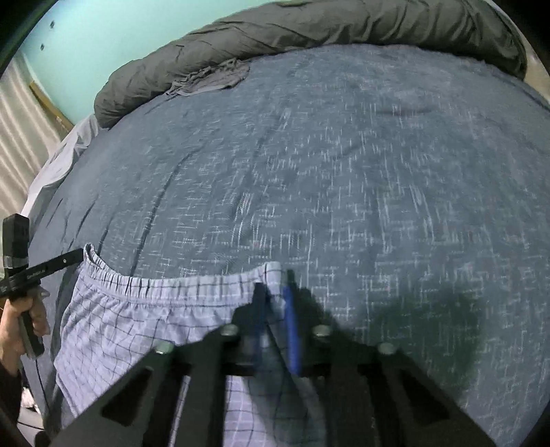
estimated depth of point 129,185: 10.9 in
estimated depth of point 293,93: 10.5 in
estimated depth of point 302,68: 12.8 in
